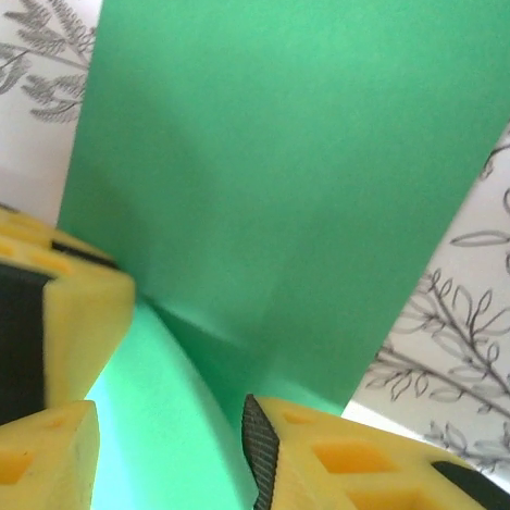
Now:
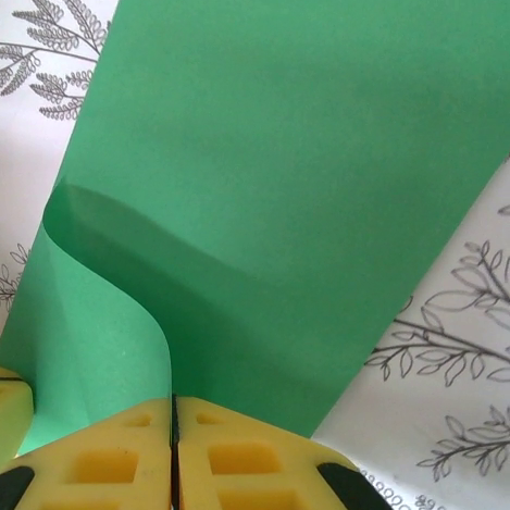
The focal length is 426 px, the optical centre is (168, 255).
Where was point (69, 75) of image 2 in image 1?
[56, 79]
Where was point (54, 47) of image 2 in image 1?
[43, 50]
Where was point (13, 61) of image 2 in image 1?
[6, 61]
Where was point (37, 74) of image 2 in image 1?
[27, 76]
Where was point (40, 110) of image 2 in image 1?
[32, 111]
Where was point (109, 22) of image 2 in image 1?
[93, 27]
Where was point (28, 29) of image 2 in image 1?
[19, 31]
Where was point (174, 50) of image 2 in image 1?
[153, 60]
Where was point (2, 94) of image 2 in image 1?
out of view
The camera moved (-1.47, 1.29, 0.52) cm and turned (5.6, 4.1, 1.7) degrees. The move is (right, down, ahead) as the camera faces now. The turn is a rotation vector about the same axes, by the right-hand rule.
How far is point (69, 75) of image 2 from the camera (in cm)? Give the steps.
In image 1: (56, 79)
Lens distortion: small
Corrected for the turn = (56, 79) rotated by (-5.6, -4.1, -1.7) degrees = (23, 127)
Disparity in y = 127 - 75 = 52 px
Pixels from centre = 127 - 255 = -128 px
Depth = (focal length * move down - pixels from centre * move ahead) / disparity = (426 * 1.29 - (-128) * 0.52) / 52 = (549.54 - (-66.56)) / 52 = 616.1 / 52 = 11.8 cm
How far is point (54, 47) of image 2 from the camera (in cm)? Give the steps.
In image 1: (43, 50)
Lens distortion: small
Corrected for the turn = (43, 50) rotated by (-5.6, -4.1, -1.7) degrees = (10, 99)
Disparity in y = 99 - 47 = 52 px
Pixels from centre = 99 - 255 = -156 px
Depth = (focal length * move down - pixels from centre * move ahead) / disparity = (426 * 1.29 - (-156) * 0.52) / 52 = (549.54 - (-81.12)) / 52 = 630.66 / 52 = 12.1 cm
